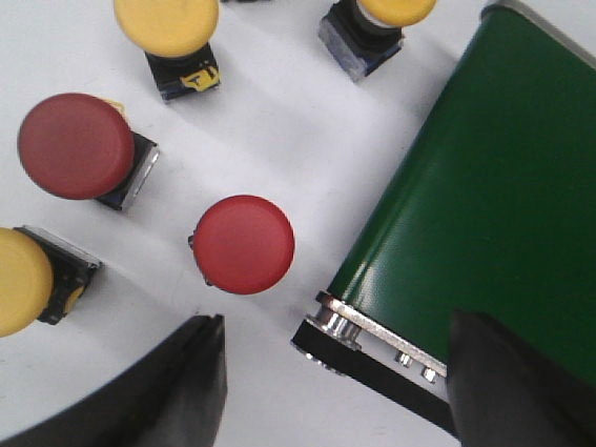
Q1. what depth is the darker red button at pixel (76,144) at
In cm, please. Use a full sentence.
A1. The distance from the camera to the darker red button at pixel (76,144) is 18.5 cm.

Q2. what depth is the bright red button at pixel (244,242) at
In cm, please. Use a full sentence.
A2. The distance from the camera to the bright red button at pixel (244,242) is 19.6 cm.

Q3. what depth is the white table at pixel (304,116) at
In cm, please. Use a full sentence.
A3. The distance from the camera to the white table at pixel (304,116) is 28.0 cm.

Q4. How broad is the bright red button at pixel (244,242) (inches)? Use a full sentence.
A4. The span of the bright red button at pixel (244,242) from edge to edge is 1.5 in.

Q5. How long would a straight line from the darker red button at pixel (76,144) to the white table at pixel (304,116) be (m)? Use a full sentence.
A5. The darker red button at pixel (76,144) and the white table at pixel (304,116) sit about 0.125 m from each other.

